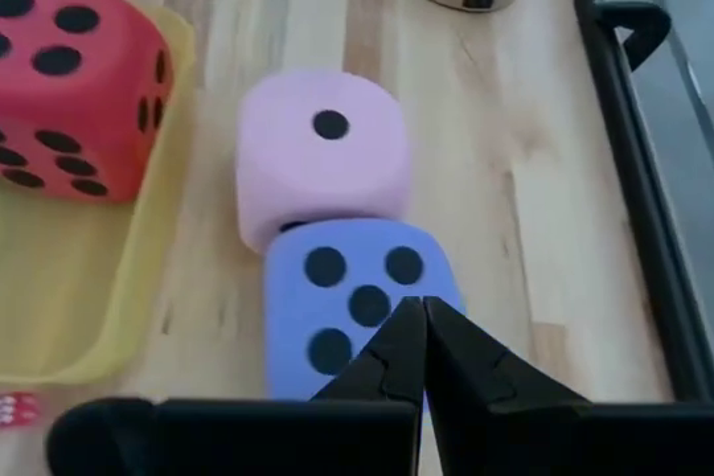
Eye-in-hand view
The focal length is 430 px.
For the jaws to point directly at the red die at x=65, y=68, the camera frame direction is up.
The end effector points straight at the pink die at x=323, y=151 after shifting 37mm left and 25mm up.
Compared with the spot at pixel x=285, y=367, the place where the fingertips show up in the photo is higher.
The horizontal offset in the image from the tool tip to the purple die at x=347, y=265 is 25mm left.
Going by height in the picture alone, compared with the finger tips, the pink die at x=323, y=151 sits higher.
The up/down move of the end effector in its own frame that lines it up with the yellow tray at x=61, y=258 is 32mm down.
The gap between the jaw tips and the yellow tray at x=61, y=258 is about 211mm.
